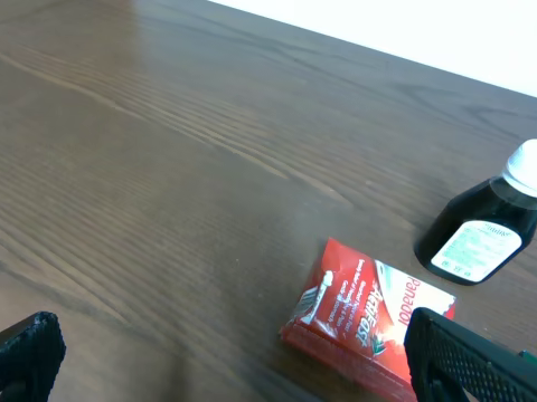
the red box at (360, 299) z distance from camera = 21.5 centimeters
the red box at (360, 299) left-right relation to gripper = right
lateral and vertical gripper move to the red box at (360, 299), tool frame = 8.1 centimeters right, 7.5 centimeters down
